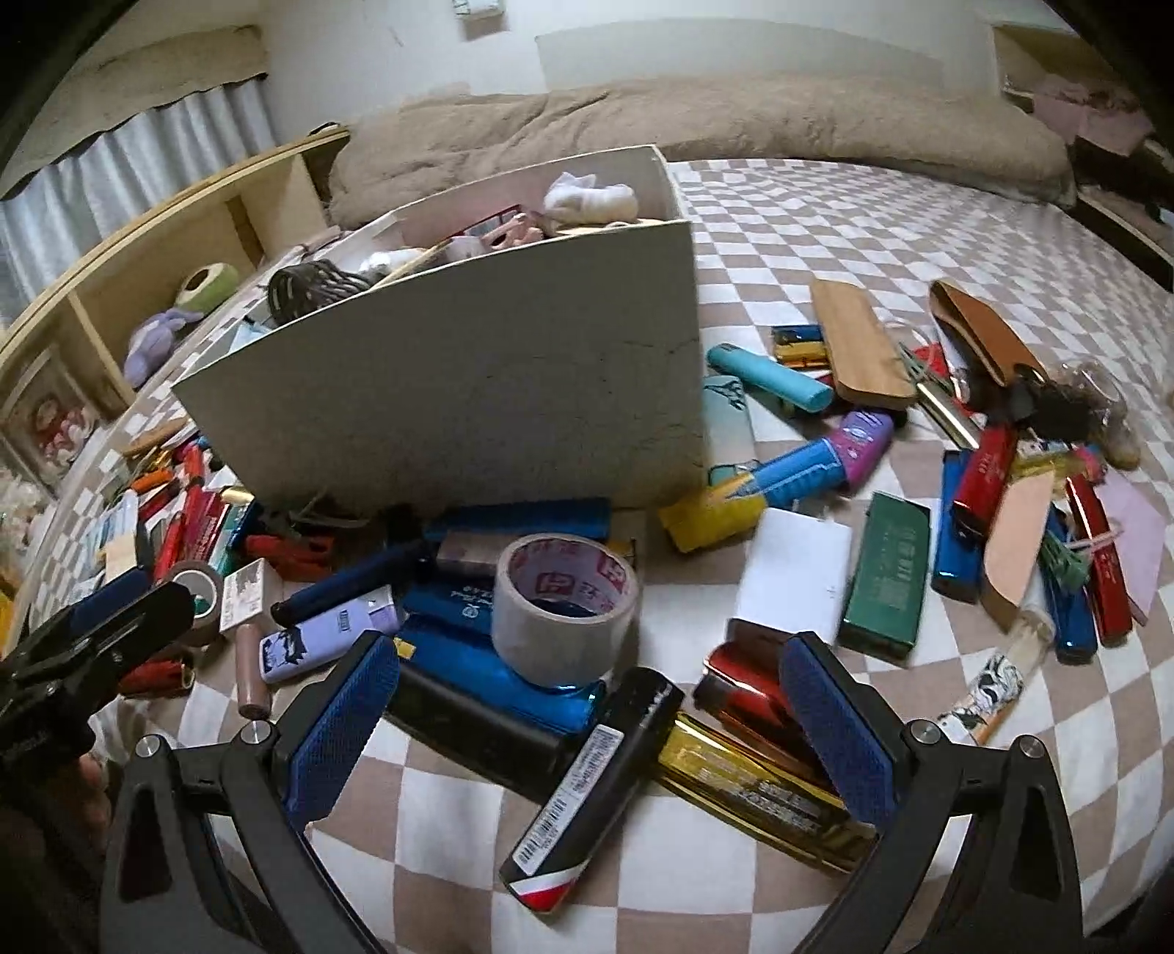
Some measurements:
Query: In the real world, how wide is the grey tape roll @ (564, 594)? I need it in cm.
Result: 4.0 cm
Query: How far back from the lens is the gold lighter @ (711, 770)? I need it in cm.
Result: 10.9 cm
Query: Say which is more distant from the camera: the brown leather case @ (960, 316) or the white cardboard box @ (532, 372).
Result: The brown leather case
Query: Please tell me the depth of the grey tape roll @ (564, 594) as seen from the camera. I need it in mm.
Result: 163 mm
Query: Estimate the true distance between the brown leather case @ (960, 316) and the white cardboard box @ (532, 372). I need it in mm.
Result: 255 mm
